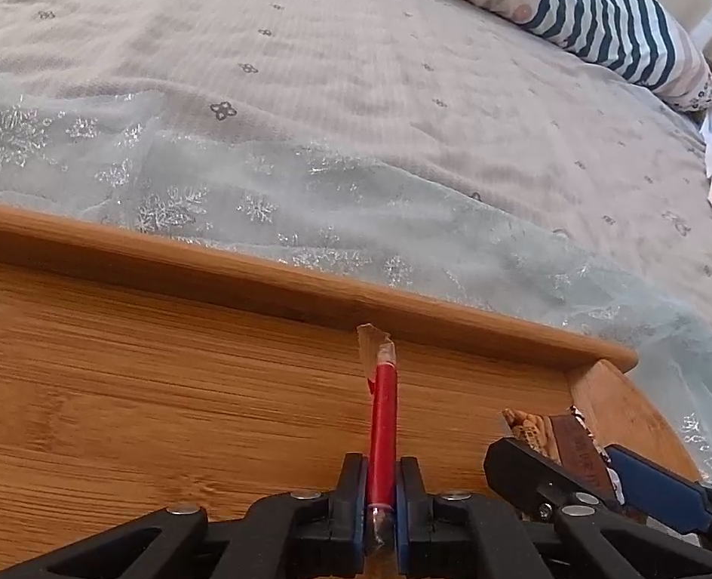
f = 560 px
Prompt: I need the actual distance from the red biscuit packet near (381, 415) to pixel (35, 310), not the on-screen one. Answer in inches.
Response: 4.4 in.

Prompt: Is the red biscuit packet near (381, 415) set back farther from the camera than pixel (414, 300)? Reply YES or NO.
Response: NO.

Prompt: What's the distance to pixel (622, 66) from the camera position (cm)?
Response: 95.4 cm.

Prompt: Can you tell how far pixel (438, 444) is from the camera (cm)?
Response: 18.7 cm.

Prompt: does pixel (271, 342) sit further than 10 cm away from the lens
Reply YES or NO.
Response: YES.

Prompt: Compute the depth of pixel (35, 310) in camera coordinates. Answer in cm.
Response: 15.7 cm.

